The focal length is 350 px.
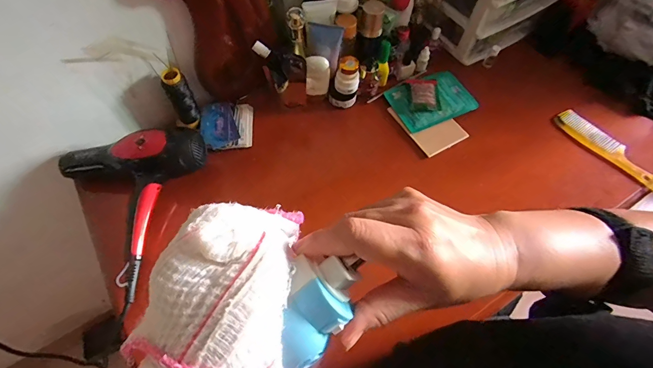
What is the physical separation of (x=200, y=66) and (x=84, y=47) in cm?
17.3

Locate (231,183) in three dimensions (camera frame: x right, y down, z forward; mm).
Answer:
(-167, -2, 603)

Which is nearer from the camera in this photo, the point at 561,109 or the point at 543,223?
the point at 543,223

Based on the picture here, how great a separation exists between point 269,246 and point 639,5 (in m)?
0.86

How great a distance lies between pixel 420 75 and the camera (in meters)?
0.72

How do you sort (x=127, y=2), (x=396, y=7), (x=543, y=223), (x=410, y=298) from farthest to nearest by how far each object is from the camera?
(x=396, y=7) → (x=127, y=2) → (x=543, y=223) → (x=410, y=298)

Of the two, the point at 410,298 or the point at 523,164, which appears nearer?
the point at 410,298

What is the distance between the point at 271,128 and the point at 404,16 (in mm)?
319

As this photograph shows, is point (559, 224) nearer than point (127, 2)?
Yes

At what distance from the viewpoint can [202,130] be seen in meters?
0.61

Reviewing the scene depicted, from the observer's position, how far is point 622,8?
70.5 centimetres

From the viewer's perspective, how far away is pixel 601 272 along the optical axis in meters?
0.25

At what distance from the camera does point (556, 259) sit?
0.25 m

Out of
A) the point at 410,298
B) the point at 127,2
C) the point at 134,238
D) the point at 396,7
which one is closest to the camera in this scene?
the point at 410,298

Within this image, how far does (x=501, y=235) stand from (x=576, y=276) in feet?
0.18

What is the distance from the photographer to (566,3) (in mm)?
726

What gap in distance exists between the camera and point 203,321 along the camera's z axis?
7.01 inches

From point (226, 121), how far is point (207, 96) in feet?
0.20

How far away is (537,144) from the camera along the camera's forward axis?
64.6 centimetres

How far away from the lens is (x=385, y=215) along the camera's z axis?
0.724 feet

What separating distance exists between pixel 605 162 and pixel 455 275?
0.58m

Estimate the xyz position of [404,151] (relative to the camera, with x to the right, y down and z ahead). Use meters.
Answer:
(0.150, -0.064, 0.700)

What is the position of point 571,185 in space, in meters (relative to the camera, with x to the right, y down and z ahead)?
(0.410, 0.000, 0.631)
